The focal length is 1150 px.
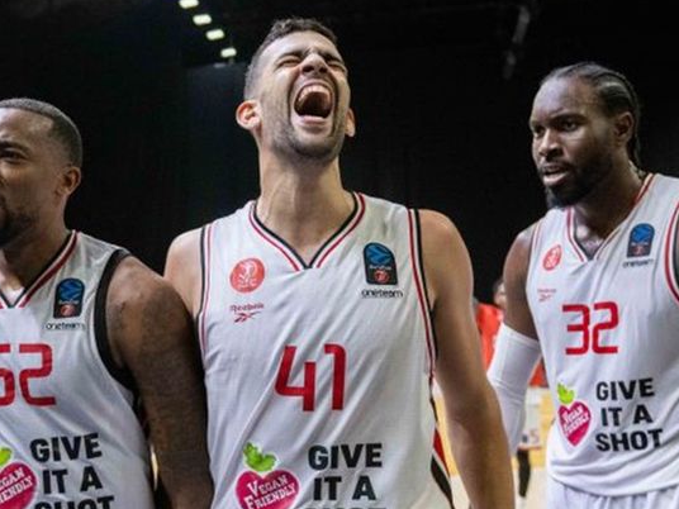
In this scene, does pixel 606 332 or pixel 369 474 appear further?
pixel 606 332

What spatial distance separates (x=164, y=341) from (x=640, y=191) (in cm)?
138

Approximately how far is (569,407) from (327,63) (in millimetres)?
1167

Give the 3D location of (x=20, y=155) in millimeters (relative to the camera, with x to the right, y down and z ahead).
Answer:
(-674, -210, 2371)

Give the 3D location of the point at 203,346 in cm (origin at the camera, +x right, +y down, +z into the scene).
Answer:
(-28, 19, 231)

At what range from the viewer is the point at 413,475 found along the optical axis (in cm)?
226

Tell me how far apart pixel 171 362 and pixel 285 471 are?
0.31m

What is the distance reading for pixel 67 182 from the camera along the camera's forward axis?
2512mm

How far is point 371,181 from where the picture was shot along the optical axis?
2388 cm

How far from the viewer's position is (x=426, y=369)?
2.34 m

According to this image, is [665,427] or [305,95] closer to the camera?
[305,95]

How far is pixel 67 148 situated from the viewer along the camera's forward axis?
249 centimetres

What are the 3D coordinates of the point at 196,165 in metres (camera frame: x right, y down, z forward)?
(-3.02, -1.89, 24.08)

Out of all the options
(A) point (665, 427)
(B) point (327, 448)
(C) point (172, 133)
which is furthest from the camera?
(C) point (172, 133)

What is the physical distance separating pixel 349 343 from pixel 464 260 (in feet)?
1.21

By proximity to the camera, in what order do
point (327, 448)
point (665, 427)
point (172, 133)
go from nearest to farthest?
point (327, 448), point (665, 427), point (172, 133)

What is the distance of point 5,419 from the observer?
7.53 feet

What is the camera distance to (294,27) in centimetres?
252

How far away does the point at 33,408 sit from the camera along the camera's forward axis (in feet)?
7.47

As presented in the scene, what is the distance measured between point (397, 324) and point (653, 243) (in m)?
0.88

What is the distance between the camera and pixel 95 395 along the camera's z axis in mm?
2273

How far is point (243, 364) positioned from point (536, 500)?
6.08 metres

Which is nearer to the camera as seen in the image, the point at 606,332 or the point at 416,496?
the point at 416,496
